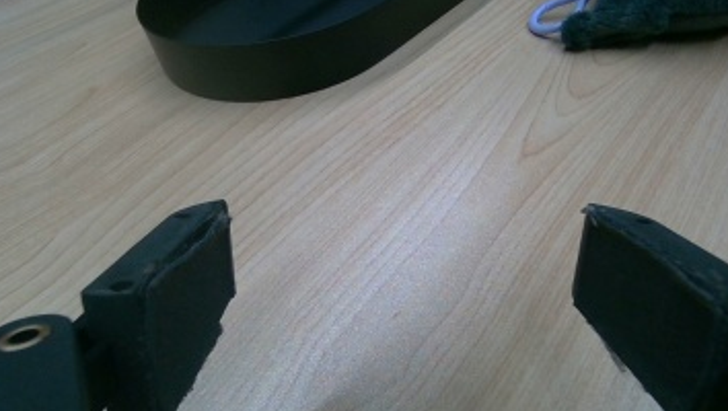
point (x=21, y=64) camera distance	28 cm
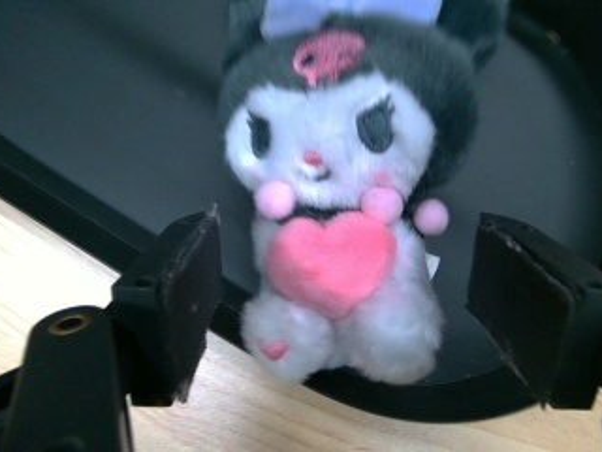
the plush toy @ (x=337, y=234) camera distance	10 cm
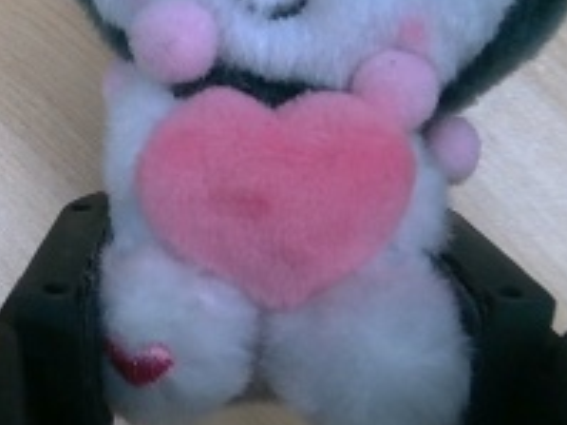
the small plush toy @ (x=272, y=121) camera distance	7 cm
